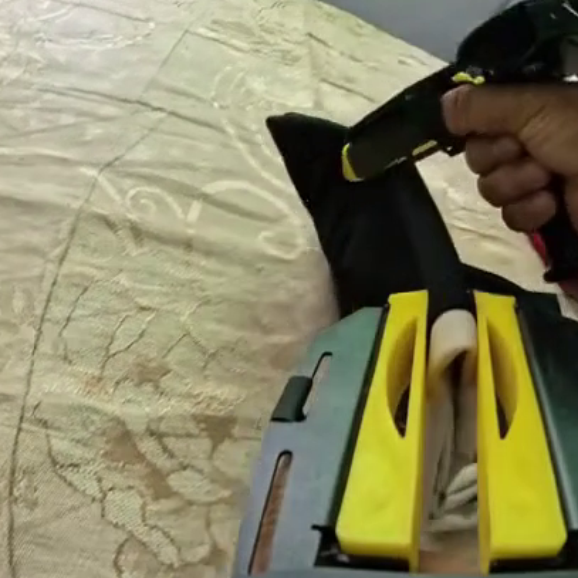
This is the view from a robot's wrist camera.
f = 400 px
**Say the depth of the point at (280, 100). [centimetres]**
65.5

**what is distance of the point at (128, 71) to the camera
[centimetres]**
55.2

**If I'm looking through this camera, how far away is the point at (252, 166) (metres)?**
0.507

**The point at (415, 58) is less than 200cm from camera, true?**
yes

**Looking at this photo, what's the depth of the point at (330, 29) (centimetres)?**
110.4

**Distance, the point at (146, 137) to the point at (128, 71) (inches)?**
6.9

